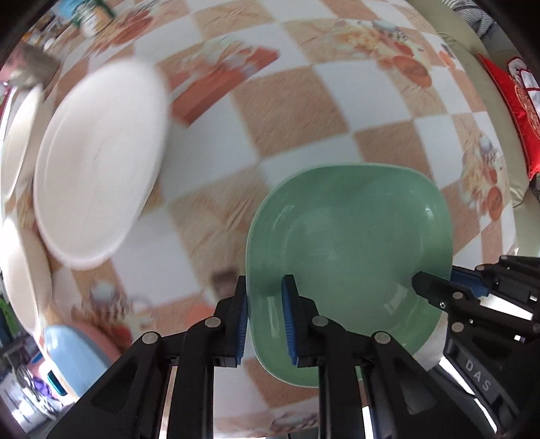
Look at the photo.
the surface at x=335, y=86 distance from viewpoint - 150 millimetres
the surface at x=341, y=312 distance from viewpoint - 138 millimetres
the surface at x=342, y=285 distance from viewpoint - 136 millimetres
the surface at x=311, y=334 distance from viewpoint - 72 millimetres
the surface at x=276, y=266 distance from viewpoint - 130 millimetres
